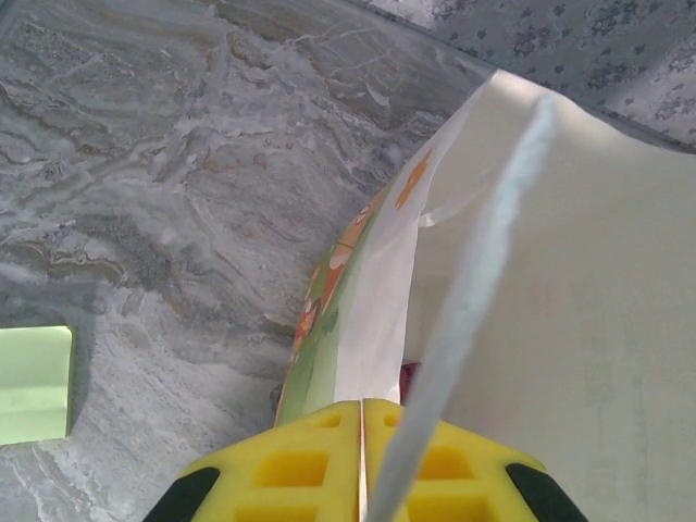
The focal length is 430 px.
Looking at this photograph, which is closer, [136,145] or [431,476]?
[431,476]

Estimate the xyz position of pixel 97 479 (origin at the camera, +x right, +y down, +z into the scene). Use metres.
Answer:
(-0.180, 0.153, 0.296)

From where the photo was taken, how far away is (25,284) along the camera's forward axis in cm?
31.5

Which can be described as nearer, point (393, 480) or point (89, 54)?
point (393, 480)

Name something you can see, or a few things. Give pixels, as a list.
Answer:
- printed bag wall (375, 283)
- white cord handle (480, 294)

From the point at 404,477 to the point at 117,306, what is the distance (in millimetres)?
330

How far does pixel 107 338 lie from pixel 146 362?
0.03 m

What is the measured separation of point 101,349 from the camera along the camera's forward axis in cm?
31.9

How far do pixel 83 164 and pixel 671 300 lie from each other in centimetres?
41.3

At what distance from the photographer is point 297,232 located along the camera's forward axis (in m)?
0.39

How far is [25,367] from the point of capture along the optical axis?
0.955 ft

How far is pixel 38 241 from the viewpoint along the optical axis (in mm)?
326

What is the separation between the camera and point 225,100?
408mm

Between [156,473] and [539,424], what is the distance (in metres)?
0.27

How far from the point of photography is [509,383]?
0.888 feet

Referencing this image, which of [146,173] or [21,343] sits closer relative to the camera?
[21,343]

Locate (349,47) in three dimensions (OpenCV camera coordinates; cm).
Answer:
(-0.4, -23.9, 47.3)

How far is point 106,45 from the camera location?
38.6cm
